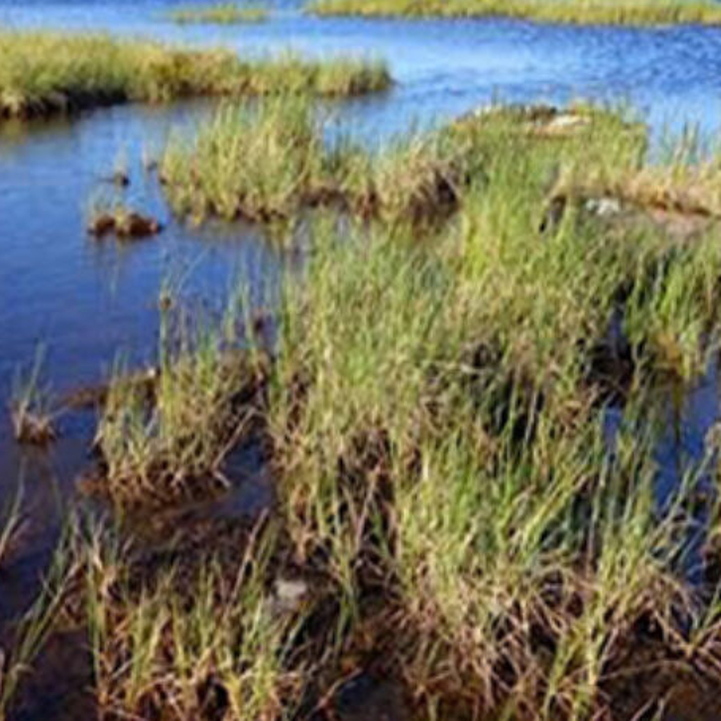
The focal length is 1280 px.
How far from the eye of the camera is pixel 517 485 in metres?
6.27

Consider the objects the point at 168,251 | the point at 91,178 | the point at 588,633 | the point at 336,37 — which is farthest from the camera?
the point at 336,37

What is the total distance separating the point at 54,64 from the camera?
901 inches

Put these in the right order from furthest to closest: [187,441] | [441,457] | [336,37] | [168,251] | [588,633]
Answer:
[336,37] > [168,251] > [187,441] > [441,457] > [588,633]

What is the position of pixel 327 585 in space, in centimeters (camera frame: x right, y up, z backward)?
(-17, -113, -642)

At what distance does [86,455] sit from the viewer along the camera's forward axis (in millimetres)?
7991

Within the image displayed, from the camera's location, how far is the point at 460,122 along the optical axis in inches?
669

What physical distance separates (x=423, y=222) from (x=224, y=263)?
2.46m

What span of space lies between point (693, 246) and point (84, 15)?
35.8 m

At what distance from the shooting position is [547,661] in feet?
19.1

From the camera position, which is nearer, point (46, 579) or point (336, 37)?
point (46, 579)

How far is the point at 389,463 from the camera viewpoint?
7.50 meters

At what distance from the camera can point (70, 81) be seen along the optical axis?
22.7m

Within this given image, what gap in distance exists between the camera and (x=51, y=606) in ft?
19.2

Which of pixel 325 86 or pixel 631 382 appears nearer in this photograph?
pixel 631 382

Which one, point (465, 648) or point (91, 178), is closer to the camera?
point (465, 648)

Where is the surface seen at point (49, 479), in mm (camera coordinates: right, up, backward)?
(-1872, -716, -7647)

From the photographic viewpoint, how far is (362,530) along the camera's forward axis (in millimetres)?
6780

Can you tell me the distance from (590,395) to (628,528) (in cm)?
270

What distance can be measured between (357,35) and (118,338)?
93.0 feet

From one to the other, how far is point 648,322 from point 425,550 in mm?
4293

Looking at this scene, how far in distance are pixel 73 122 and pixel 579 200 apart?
11.0 meters

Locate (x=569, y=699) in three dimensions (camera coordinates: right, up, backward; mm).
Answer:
(885, -1435, -5401)
